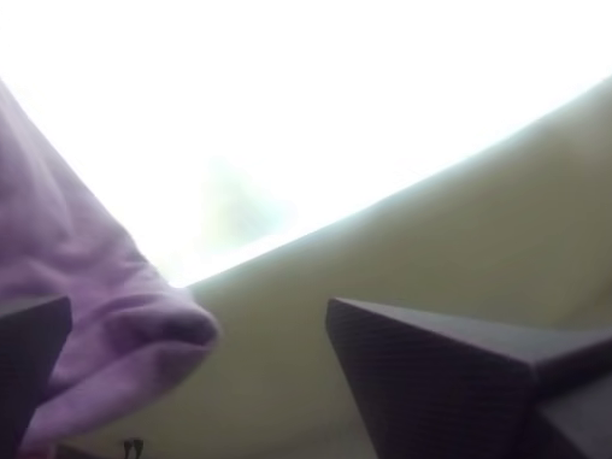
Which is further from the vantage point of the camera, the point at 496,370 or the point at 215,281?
the point at 215,281

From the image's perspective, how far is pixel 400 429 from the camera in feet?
0.264

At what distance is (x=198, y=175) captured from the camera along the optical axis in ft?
1.566

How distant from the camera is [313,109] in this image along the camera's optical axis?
0.461 meters

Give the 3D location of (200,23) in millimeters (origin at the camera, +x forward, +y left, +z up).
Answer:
(359, 95, 201)

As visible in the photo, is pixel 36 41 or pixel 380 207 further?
pixel 380 207

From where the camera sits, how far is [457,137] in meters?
0.547

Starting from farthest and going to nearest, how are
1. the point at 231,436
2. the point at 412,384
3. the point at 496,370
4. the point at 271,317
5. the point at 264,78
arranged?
the point at 231,436
the point at 271,317
the point at 264,78
the point at 412,384
the point at 496,370

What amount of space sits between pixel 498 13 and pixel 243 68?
0.336 meters

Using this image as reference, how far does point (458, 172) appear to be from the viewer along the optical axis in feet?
1.942

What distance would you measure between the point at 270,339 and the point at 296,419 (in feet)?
1.284

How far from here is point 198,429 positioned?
0.909 metres

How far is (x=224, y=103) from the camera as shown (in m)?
0.425

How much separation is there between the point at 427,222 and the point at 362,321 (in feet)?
1.888

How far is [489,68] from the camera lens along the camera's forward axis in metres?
0.485

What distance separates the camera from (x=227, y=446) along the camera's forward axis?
1.011 m

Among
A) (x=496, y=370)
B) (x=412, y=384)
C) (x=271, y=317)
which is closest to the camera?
(x=496, y=370)

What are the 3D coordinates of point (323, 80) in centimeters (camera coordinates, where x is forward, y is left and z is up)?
(44.0, -2.4, 16.3)

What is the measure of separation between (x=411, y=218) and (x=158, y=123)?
39.5 centimetres

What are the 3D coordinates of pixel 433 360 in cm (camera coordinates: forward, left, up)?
(7.0, -2.4, -2.3)

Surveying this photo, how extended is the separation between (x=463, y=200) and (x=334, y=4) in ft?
1.243

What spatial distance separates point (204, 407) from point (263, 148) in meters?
0.636
